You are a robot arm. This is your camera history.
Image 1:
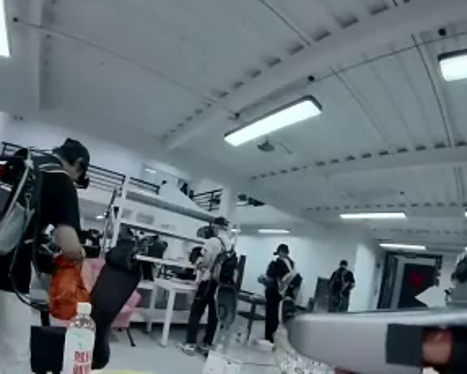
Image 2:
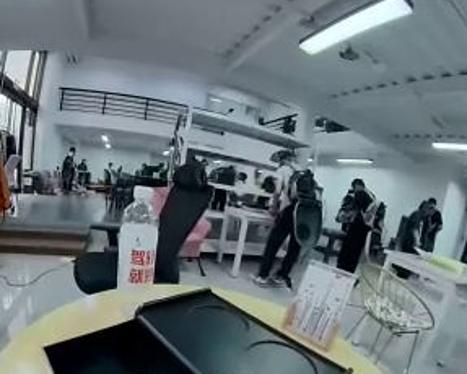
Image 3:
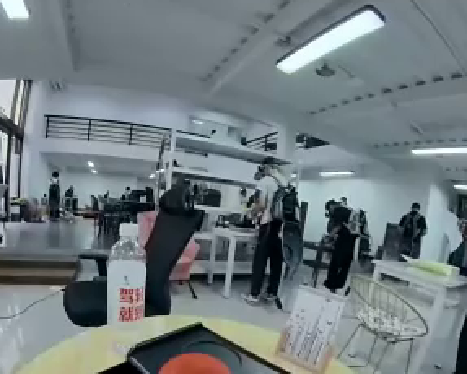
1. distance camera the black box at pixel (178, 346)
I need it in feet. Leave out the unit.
0.9
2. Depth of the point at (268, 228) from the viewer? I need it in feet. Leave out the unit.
8.8
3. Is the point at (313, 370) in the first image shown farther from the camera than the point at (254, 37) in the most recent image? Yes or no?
no
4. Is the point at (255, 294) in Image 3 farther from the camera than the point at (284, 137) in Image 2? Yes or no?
no
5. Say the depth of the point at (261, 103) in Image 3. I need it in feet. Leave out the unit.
13.7
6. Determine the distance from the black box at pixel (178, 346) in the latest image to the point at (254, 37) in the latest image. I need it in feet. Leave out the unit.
9.8
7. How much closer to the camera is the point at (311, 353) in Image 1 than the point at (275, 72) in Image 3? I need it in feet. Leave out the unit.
10.7
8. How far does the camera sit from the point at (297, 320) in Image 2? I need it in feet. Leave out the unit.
1.4
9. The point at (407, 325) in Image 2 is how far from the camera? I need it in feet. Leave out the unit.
3.6
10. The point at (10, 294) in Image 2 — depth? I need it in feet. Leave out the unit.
4.1
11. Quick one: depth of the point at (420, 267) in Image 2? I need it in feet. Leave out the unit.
4.7
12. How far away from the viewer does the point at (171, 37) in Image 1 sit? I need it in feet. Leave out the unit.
6.9
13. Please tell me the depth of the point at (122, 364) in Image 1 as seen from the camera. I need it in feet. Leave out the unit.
5.4
